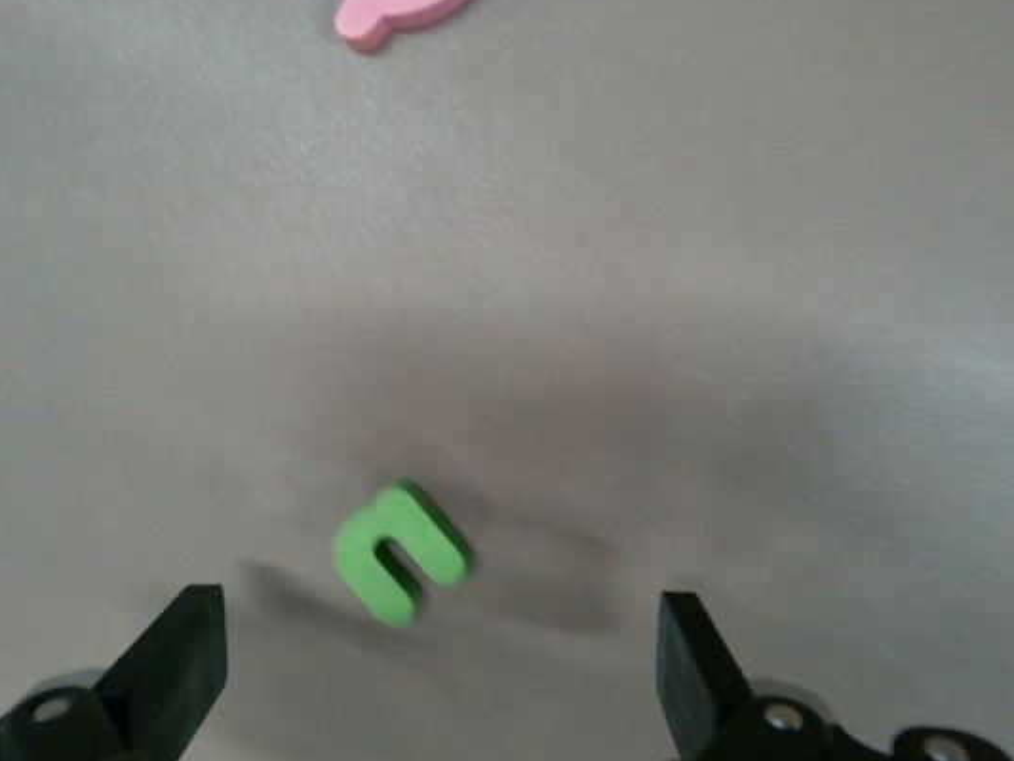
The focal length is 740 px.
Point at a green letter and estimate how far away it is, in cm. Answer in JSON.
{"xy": [421, 526], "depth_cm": 15.4}
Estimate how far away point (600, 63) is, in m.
0.15
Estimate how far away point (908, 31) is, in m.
0.15
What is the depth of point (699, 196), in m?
0.15
